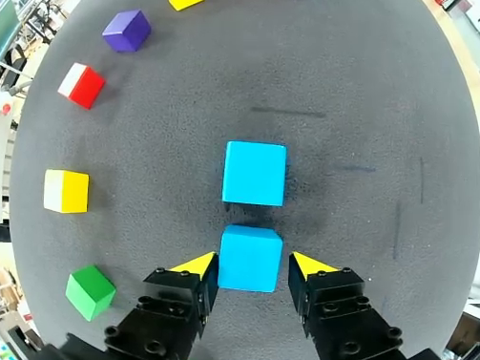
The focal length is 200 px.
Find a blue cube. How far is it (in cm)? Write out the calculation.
Position in the image: (251, 257)
Edges: (218, 255), (281, 262)
Size in pixels = √((281 − 218)² + (262 − 255)²) = 63 px
True size ≈ 3.1 cm
Distance from the camera = focal length × true size / size in pixels = 200 × 3.1 / 63 = 9.8 cm
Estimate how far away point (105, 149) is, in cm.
12.1
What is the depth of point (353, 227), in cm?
12.9
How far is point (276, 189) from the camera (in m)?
0.097
